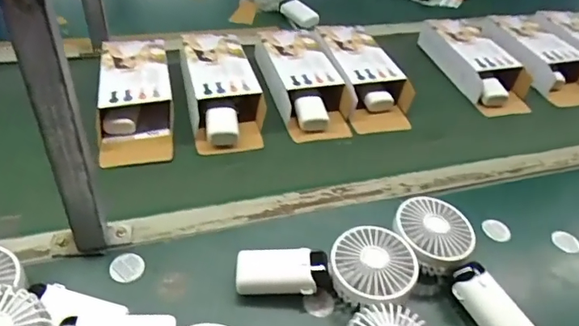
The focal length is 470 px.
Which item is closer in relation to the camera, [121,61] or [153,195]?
[153,195]

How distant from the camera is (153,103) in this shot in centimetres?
63.4

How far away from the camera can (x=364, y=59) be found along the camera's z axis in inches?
30.44

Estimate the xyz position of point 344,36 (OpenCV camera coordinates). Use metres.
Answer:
(0.098, -0.224, 0.818)

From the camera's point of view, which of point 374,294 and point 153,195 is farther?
point 153,195

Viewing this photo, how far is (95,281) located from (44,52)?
0.242 metres

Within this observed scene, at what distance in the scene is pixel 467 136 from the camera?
74.5 centimetres

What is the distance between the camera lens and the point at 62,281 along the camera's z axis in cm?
47.0

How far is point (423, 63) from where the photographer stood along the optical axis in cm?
86.8

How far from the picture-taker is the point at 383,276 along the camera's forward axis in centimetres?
46.6

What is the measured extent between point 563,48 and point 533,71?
0.112 m

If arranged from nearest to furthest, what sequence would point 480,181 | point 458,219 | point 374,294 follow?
point 374,294 → point 458,219 → point 480,181

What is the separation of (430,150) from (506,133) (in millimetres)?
148

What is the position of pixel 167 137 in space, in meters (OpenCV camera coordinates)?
(-0.167, -0.036, 0.641)

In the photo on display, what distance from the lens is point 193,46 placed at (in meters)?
0.744

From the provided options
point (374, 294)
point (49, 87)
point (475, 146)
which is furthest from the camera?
point (475, 146)

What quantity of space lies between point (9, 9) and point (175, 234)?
0.946 ft

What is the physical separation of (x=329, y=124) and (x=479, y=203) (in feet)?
0.783

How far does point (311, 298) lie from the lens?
48.5cm

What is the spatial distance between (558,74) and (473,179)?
345 mm

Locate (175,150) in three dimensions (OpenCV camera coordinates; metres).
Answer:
(-0.155, -0.017, 0.638)

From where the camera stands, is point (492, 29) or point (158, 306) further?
point (492, 29)

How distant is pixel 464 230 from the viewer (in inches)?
20.22
